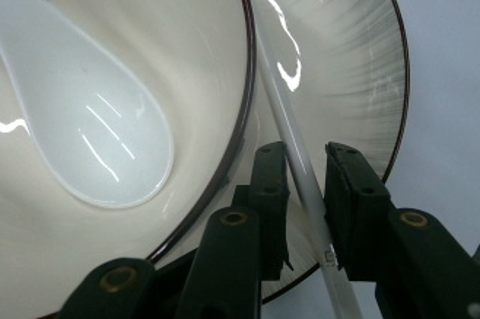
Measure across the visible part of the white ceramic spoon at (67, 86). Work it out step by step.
Actual span ≈ 3.5 cm
Endpoints: (22, 111), (117, 59)
Apparent span = √((117 − 22)² + (111 − 59)²) = 108 px
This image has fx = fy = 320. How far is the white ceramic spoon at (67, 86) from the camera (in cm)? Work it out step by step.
Distance from the camera = focal length × actual span / apparent span = 320 × 3.5 / 108 = 10.4 cm
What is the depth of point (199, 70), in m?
0.121
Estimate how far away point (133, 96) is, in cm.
10.8
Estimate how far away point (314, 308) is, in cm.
13.4
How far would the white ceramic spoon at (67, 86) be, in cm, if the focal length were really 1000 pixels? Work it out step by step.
Distance from the camera = focal length × actual span / apparent span = 1000 × 3.5 / 108 = 32.4 cm
